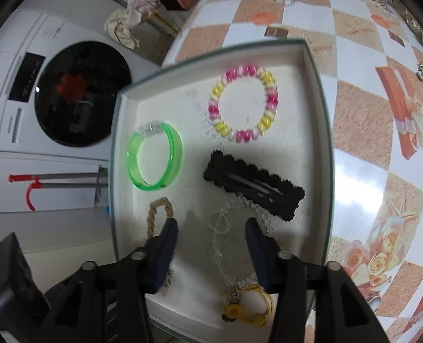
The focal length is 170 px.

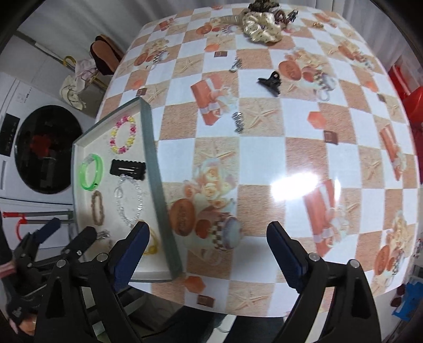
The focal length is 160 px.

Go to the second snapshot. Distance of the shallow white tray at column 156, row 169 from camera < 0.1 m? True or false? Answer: False.
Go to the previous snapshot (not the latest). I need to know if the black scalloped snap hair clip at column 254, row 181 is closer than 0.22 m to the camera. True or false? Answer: True.
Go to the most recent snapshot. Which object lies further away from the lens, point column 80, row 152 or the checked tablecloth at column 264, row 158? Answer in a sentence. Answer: Point column 80, row 152 is farther.
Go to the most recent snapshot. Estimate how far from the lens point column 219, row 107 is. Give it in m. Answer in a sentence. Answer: It's about 0.230 m away.
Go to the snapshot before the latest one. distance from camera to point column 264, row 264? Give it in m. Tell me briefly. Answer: Estimated at 0.073 m.
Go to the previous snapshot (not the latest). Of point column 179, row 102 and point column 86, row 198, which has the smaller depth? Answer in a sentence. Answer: Point column 179, row 102 is the nearer one.
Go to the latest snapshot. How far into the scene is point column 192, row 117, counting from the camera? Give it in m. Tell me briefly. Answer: Estimated at 0.239 m.
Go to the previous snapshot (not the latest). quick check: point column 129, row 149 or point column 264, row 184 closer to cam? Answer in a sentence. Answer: Point column 264, row 184 is the nearer one.
